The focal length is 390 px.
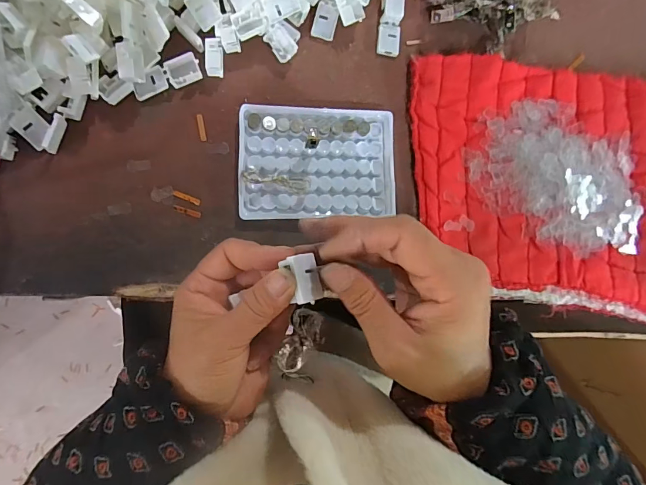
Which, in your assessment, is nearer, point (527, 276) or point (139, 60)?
point (139, 60)

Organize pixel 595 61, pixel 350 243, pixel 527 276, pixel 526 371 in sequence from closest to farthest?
1. pixel 350 243
2. pixel 526 371
3. pixel 527 276
4. pixel 595 61

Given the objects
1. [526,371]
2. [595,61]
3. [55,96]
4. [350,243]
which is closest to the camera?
[350,243]

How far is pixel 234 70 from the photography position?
0.322 meters

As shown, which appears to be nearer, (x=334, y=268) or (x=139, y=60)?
(x=334, y=268)

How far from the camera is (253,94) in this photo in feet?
1.057

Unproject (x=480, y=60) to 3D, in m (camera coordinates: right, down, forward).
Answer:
(0.139, -0.163, 0.368)

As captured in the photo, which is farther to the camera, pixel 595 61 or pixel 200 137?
pixel 595 61

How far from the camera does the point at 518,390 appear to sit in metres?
0.221

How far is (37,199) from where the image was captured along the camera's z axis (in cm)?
27.3

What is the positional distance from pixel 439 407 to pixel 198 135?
259 millimetres

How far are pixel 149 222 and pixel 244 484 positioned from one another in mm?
193

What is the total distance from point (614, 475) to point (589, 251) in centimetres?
18.6

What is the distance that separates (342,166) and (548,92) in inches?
8.23

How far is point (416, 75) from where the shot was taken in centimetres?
35.1

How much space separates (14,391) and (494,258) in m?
1.061

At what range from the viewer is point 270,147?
12.58 inches

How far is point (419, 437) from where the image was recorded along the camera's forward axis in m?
0.232

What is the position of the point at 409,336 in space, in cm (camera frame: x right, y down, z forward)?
(4.3, 4.8, 20.4)

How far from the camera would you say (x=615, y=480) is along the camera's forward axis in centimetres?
26.7

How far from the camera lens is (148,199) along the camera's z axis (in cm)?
29.5

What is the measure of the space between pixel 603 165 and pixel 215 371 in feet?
1.271

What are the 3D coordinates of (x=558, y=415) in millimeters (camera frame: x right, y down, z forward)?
(132, 98, 237)
